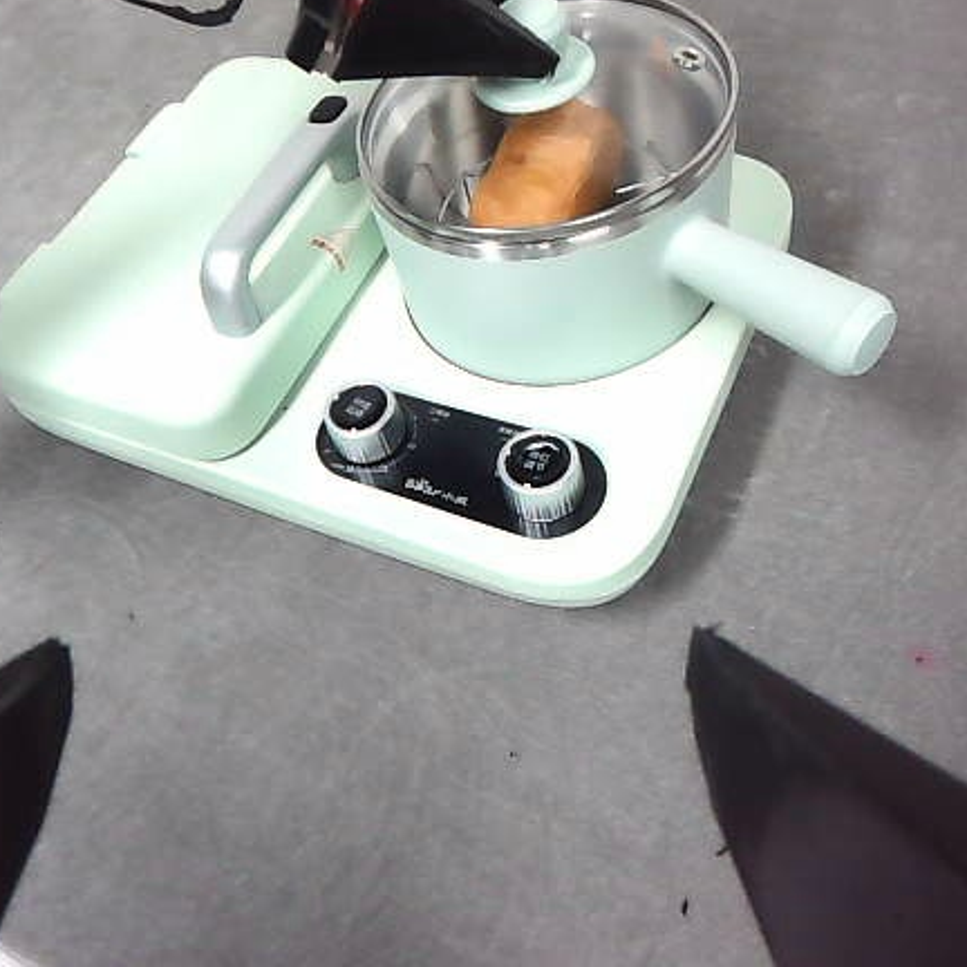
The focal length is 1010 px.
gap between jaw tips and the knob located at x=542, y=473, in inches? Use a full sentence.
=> Right now, the knob located at x=542, y=473 is 11.2 in from the gripper tips.
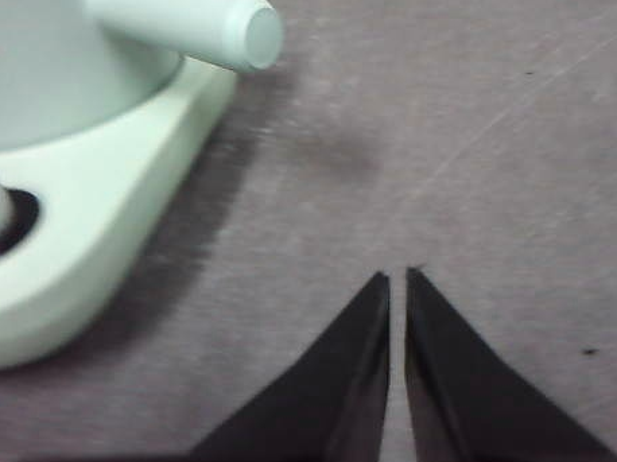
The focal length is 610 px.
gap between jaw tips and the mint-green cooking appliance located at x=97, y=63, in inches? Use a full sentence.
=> Right now, the mint-green cooking appliance located at x=97, y=63 is 8.4 in from the gripper tips.
